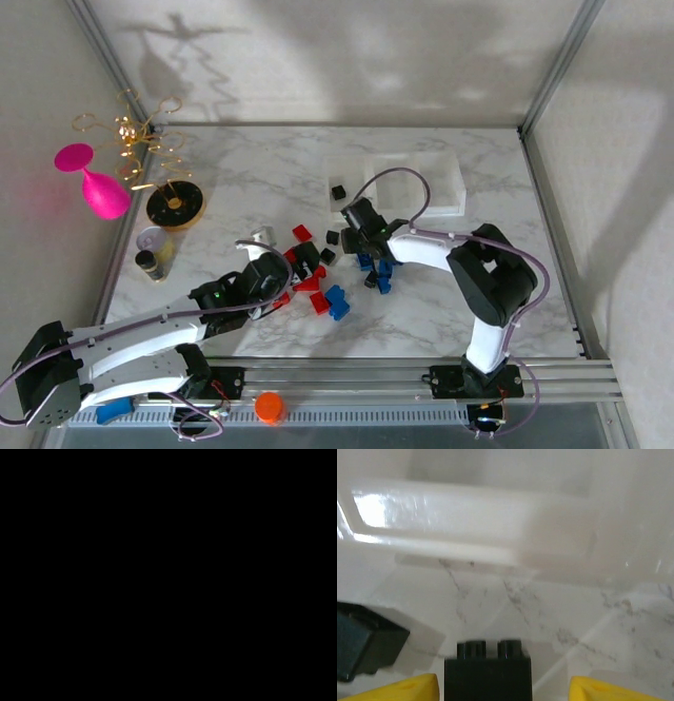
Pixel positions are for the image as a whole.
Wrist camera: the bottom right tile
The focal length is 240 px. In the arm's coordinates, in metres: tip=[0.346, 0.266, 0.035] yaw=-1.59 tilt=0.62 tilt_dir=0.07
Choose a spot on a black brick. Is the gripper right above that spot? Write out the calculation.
Black brick: pixel (487, 683)
Where the gripper would land: (504, 687)
Offset right in the picture ≈ -0.005 m
Offset up in the picture ≈ 0.003 m
Picture right, in the arm's axes = (cos(yaw), sin(yaw)) = (cos(-1.59), sin(-1.59)) = (-0.019, -1.000)
Picture up, in the arm's axes = (-sin(yaw), cos(yaw)) = (1.000, -0.019)
Move = offset right × picture right + offset up × picture up = -0.005 × (-0.019, -1.000) + 0.003 × (1.000, -0.019) = (0.003, 0.005) m
New position = tip + move = (0.346, 0.266) + (0.003, 0.005) = (0.349, 0.271) m
Distance to move = √(0.003² + 0.005²) = 0.006 m
Lined up (within 0.02 m)? 0.006 < 0.02, so yes
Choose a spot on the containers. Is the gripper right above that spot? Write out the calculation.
Containers: pixel (467, 502)
Where the gripper would land: (504, 687)
Offset right in the picture ≈ -0.011 m
Offset up in the picture ≈ 0.065 m
Picture right, in the arm's axes = (cos(yaw), sin(yaw)) = (cos(-1.59), sin(-1.59)) = (-0.019, -1.000)
Picture up, in the arm's axes = (-sin(yaw), cos(yaw)) = (1.000, -0.019)
Move = offset right × picture right + offset up × picture up = -0.011 × (-0.019, -1.000) + 0.065 × (1.000, -0.019) = (0.065, 0.010) m
New position = tip + move = (0.346, 0.266) + (0.065, 0.010) = (0.411, 0.276) m
Distance to move = √(0.065² + 0.010²) = 0.066 m
Lined up (within 0.02 m)? 0.066 ≥ 0.02, so no
